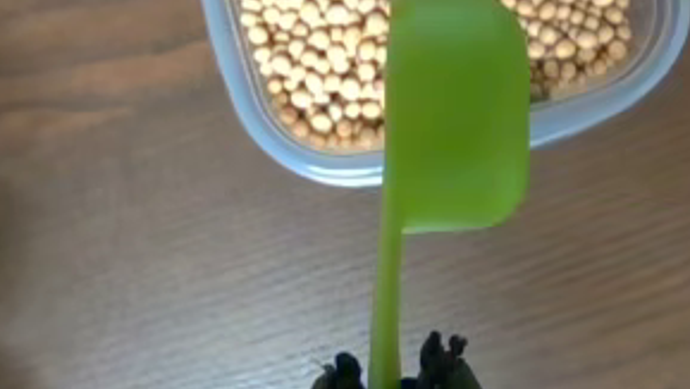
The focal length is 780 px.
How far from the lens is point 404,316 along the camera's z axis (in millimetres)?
333

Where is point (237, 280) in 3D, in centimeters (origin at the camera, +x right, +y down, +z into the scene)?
(-4.5, 3.6, 33.5)

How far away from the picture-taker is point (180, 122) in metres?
0.332

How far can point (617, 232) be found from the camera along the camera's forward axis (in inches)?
13.01

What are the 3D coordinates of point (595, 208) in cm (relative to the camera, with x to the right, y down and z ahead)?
(10.8, 0.6, 33.0)

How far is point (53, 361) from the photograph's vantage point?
0.338 metres

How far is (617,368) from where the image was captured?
1.094ft

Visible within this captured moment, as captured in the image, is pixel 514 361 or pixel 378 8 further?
pixel 514 361

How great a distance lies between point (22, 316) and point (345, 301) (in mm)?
138

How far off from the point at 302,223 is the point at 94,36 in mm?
119

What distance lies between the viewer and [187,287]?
335mm

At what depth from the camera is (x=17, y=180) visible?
33.4cm

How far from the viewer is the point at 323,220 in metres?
0.332

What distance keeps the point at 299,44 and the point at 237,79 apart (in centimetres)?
2.7

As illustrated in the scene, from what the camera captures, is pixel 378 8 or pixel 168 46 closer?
pixel 378 8

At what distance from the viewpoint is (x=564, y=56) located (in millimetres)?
278

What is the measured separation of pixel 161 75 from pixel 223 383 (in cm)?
13.4

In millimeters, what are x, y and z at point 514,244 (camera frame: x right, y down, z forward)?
(73, 21, 332)

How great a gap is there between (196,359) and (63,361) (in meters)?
0.057

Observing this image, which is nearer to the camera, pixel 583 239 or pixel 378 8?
pixel 378 8

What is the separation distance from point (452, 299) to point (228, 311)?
9.6 cm
